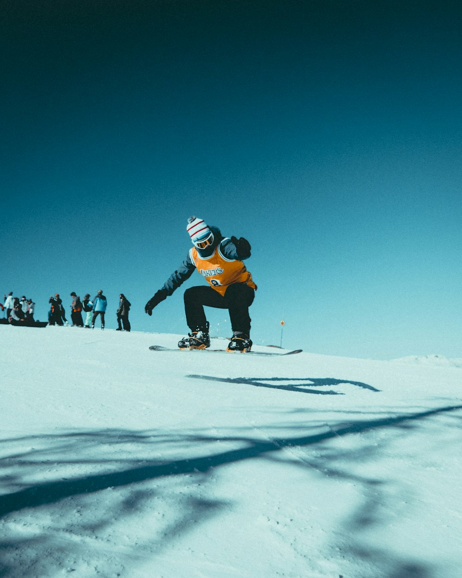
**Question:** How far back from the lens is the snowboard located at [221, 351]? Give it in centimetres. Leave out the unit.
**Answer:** 441

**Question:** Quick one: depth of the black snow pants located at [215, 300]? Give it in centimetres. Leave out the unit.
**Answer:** 454

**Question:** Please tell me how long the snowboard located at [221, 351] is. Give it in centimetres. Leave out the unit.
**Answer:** 147

